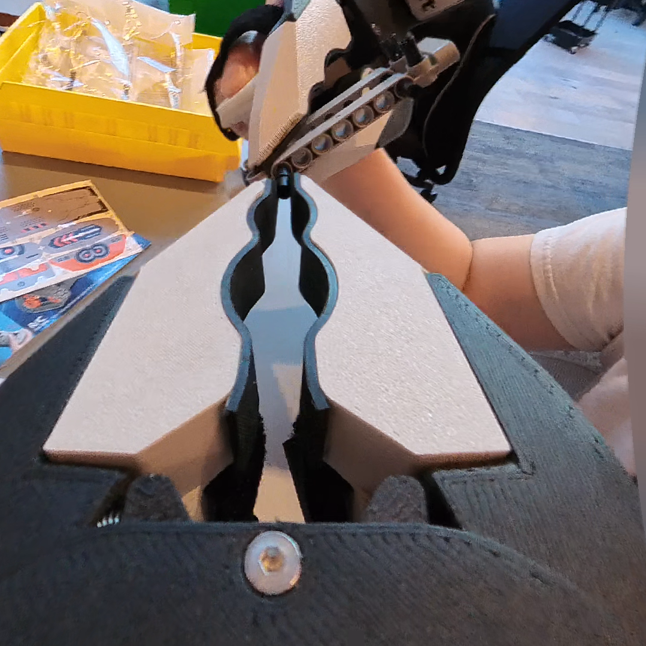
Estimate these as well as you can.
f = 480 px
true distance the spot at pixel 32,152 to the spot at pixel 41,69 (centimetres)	9.8
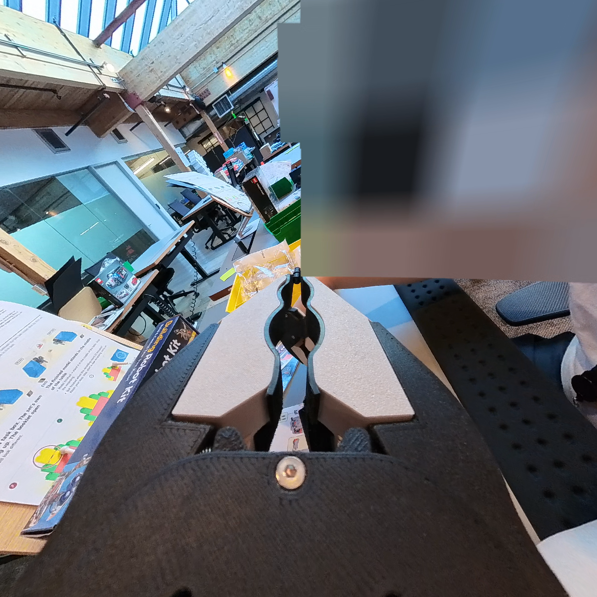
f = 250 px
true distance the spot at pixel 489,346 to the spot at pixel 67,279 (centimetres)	207.4
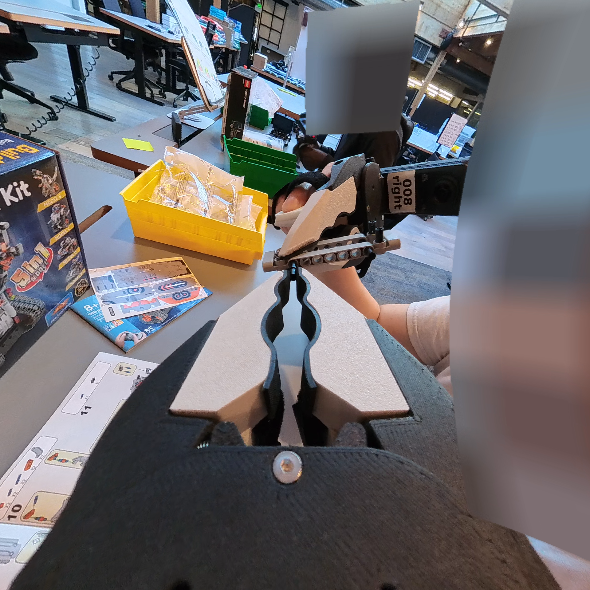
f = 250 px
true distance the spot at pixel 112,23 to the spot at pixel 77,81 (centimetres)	176.3
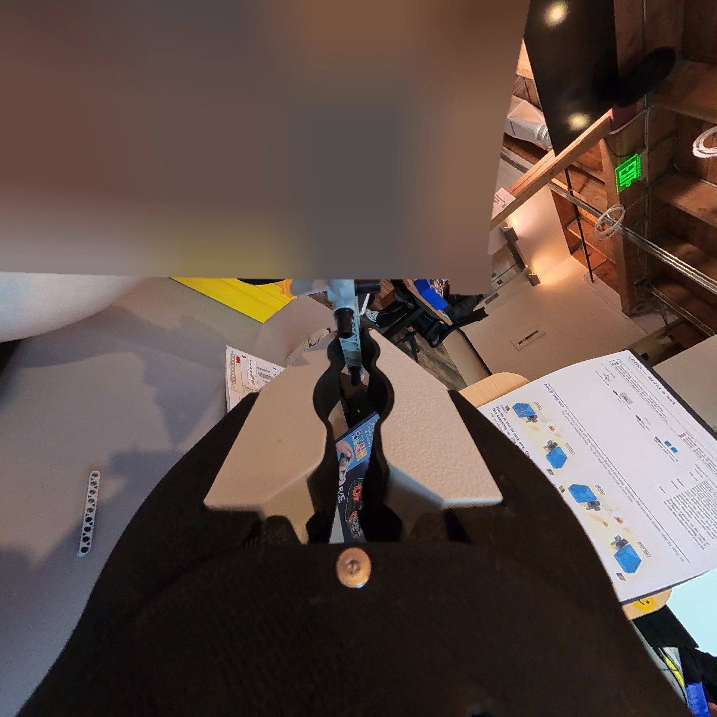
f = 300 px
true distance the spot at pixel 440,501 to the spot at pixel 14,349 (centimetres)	44.2
